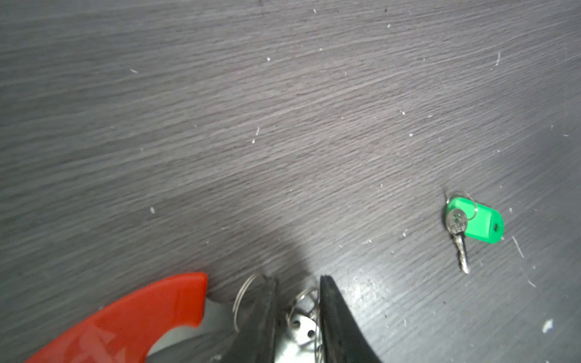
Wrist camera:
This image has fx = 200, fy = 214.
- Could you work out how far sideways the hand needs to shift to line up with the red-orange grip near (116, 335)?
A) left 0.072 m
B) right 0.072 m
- A
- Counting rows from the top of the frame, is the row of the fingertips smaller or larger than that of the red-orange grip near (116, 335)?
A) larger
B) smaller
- B
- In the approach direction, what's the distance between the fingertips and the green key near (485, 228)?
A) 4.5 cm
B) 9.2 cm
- A
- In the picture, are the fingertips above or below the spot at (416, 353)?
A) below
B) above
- B
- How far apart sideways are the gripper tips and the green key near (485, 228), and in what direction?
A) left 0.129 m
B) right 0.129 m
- B
